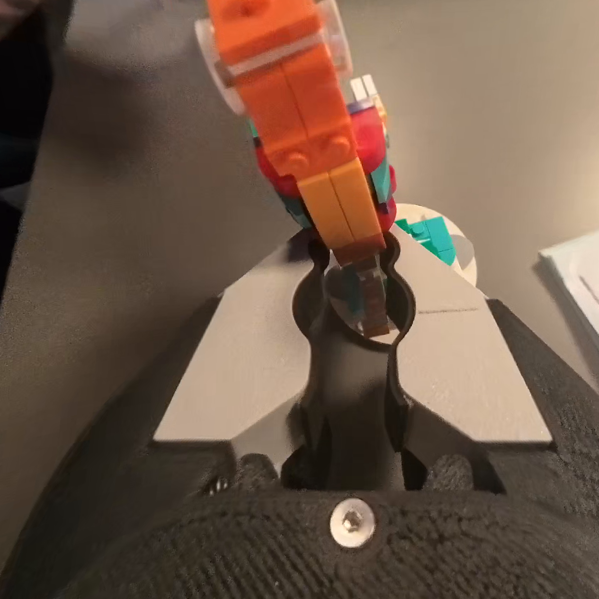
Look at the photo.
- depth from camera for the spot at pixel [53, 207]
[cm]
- 22.1 centimeters
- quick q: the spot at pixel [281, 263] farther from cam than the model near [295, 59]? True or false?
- true
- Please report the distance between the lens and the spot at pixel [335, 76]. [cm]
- 6.0 centimeters
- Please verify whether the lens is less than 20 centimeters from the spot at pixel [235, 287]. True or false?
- true
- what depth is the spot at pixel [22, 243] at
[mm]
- 218 millimeters
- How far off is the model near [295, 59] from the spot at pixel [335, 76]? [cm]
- 0.7 centimeters
